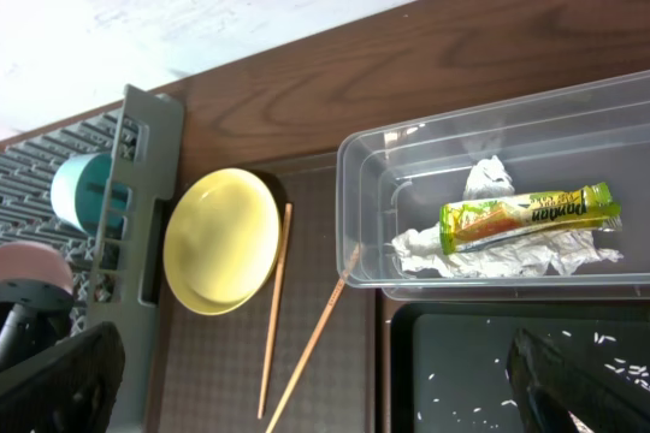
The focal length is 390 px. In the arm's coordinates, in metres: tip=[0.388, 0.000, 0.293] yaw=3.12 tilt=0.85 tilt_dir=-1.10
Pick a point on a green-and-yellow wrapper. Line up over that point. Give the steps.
Green-and-yellow wrapper: at (478, 221)
Going straight down, the gripper lands at: (472, 341)
Offset right in the image ≈ 0.019 m
Offset up in the image ≈ 0.098 m
Image right, in the arm's axes = (cos(yaw), sin(yaw)) = (cos(3.12), sin(3.12)) = (-1.000, 0.022)
Image up, in the arm's axes = (-sin(yaw), cos(yaw)) = (-0.022, -1.000)
Move = offset right · image right + offset up · image up = 0.019 · (-1.000, 0.022) + 0.098 · (-0.022, -1.000) = (-0.021, -0.098) m
New position = tip + move = (0.388, 0.000) + (-0.021, -0.098) = (0.367, -0.098) m
Distance to move = √((-0.021)² + (-0.098)²) = 0.100 m
Lined up already (within 0.02 m)? 0.100 ≥ 0.02, so no
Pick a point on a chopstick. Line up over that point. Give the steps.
Chopstick: at (288, 206)
Going straight down, the gripper lands at: (472, 341)
Offset right in the image ≈ -0.190 m
Offset up in the image ≈ 0.152 m
Image right, in the arm's axes = (cos(yaw), sin(yaw)) = (cos(3.12), sin(3.12)) = (-1.000, 0.022)
Image up, in the arm's axes = (-sin(yaw), cos(yaw)) = (-0.022, -1.000)
Move = offset right · image right + offset up · image up = -0.190 · (-1.000, 0.022) + 0.152 · (-0.022, -1.000) = (0.187, -0.156) m
New position = tip + move = (0.388, 0.000) + (0.187, -0.156) = (0.575, -0.156) m
Distance to move = √(0.187² + (-0.156)²) = 0.244 m
Lined up already (within 0.02 m)? 0.244 ≥ 0.02, so no
